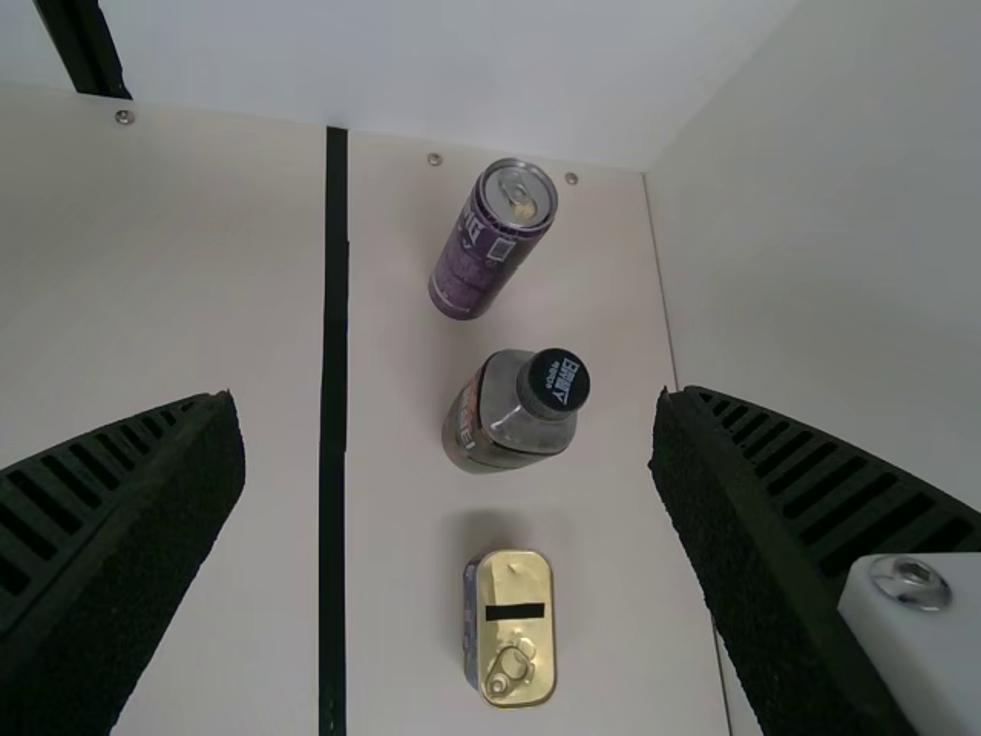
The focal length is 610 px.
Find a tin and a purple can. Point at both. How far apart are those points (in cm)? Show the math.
Tin: pixel (509, 621), depth ≈ 41.0 cm
Purple can: pixel (512, 203), depth ≈ 38.9 cm
Offset across the image ≈ 28.0 cm
Depth offset = 41.0 − 38.9 = 2.1 cm
Total distance = √(offset across the image² + depth offset²) = √(28.0² + 2.1²) = 28.1 cm
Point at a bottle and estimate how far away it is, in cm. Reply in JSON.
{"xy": [512, 417], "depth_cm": 36.1}
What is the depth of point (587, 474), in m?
0.512
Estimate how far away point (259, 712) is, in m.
0.388
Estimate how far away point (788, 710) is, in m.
0.064
